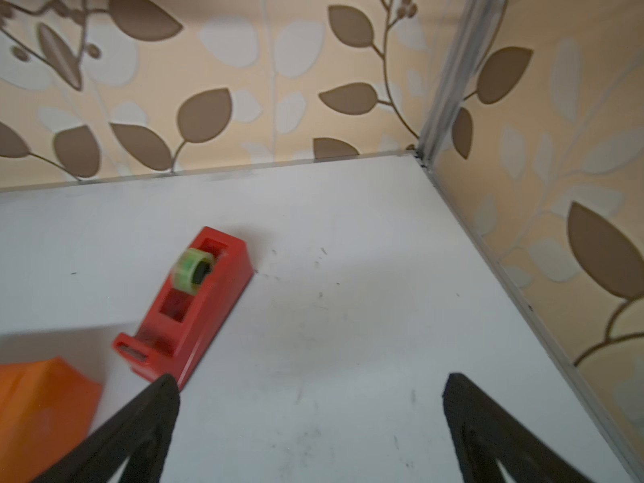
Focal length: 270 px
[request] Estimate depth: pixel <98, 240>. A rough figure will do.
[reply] 38 cm, roughly.
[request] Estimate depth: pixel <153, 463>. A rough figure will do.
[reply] 8 cm, roughly.
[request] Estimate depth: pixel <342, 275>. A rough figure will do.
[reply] 37 cm, roughly.
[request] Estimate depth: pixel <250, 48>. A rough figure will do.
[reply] 39 cm, roughly.
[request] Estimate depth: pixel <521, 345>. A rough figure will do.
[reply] 32 cm, roughly.
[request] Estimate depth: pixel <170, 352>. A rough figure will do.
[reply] 25 cm, roughly.
